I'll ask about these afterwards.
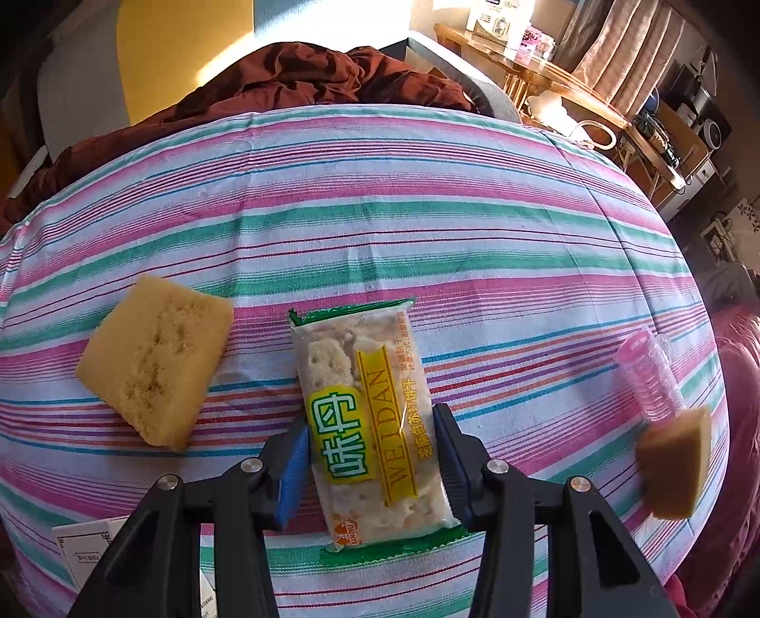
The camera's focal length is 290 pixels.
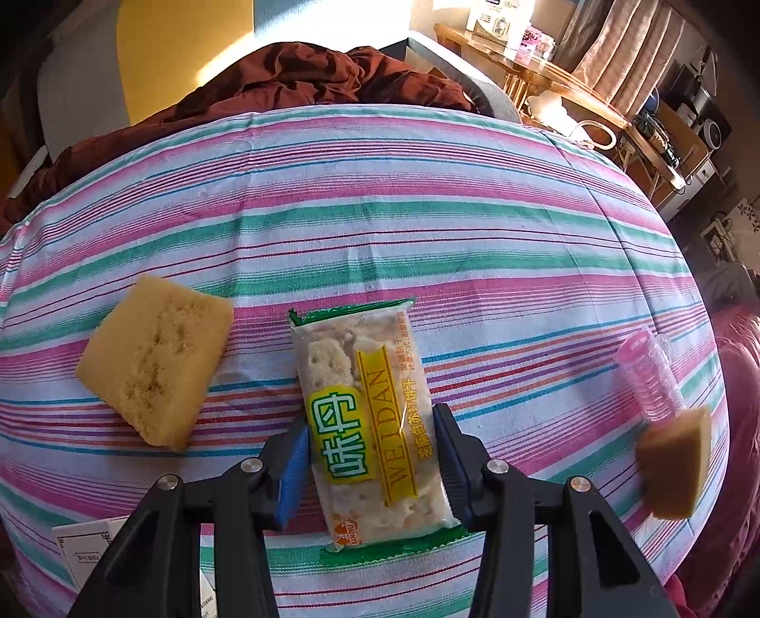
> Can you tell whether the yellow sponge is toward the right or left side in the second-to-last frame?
left
